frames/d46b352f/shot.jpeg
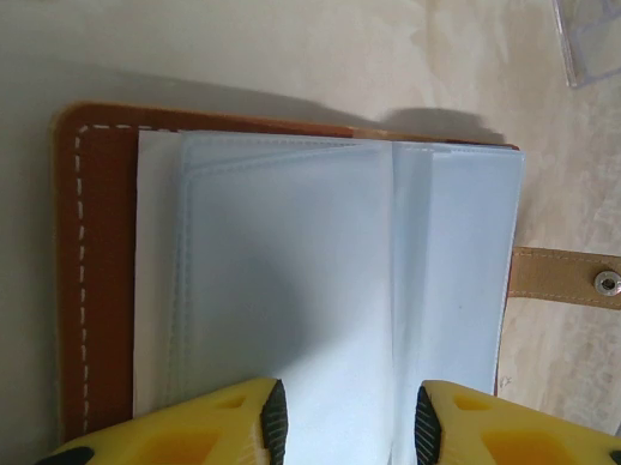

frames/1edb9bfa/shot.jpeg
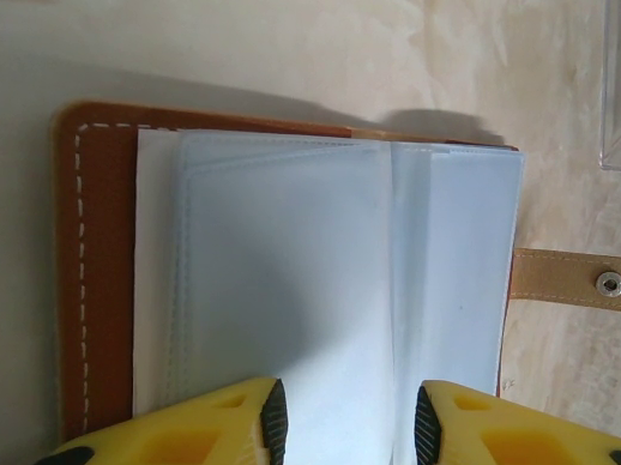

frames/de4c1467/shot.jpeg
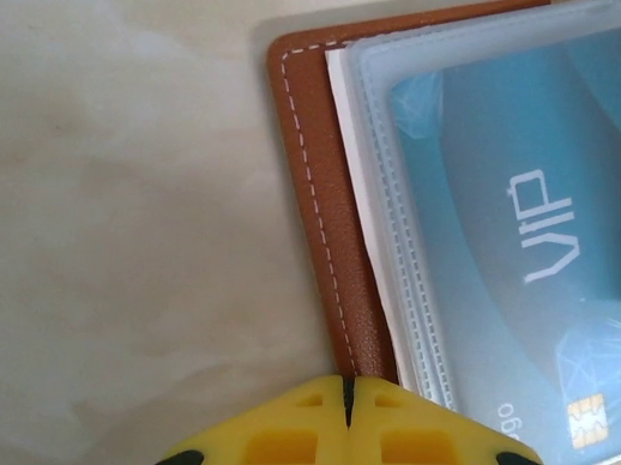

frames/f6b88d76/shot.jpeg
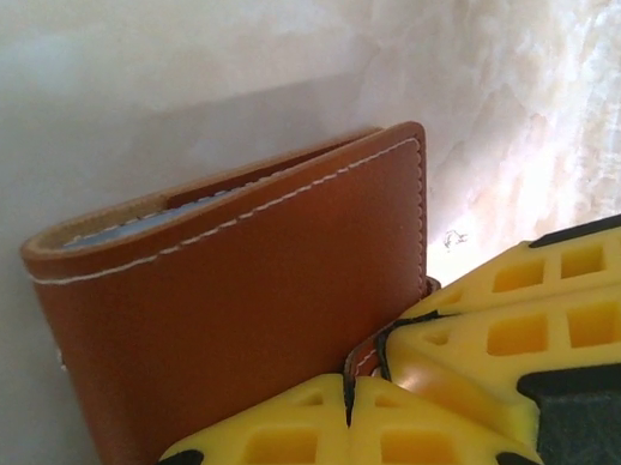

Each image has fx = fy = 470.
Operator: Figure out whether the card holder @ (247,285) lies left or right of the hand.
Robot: left
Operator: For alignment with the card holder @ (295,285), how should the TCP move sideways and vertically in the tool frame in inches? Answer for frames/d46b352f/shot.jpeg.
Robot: left by 0.4 inches / up by 0.9 inches
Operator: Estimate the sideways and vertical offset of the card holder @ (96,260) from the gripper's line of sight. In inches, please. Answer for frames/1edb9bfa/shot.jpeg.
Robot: left by 1.4 inches / up by 1.5 inches
